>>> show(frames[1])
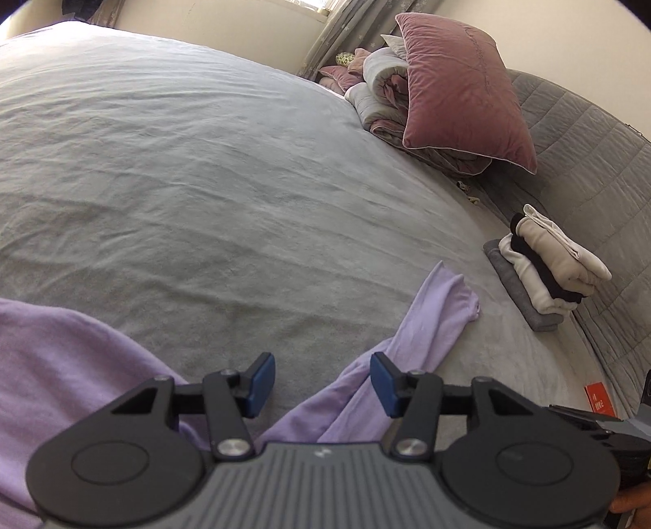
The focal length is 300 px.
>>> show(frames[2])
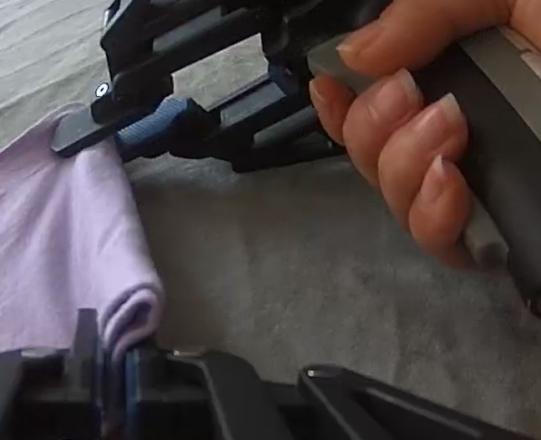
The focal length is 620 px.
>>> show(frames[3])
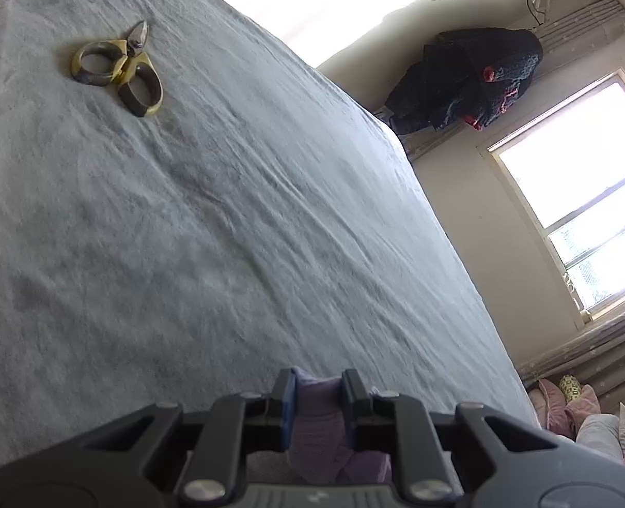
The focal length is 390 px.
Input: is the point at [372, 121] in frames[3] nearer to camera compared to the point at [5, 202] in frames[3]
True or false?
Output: False.
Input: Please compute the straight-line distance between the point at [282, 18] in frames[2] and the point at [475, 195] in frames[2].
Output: Approximately 8 centimeters.
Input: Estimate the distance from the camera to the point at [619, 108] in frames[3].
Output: Approximately 202 centimeters.
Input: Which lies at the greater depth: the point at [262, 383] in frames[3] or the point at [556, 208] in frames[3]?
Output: The point at [556, 208] in frames[3].
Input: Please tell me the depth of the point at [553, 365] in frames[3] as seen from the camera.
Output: Approximately 203 centimeters.
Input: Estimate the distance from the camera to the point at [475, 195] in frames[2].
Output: Approximately 15 centimeters.
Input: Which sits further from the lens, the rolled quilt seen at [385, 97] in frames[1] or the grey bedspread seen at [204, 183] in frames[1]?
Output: The rolled quilt.
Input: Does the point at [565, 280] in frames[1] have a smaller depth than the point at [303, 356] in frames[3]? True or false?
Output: False.
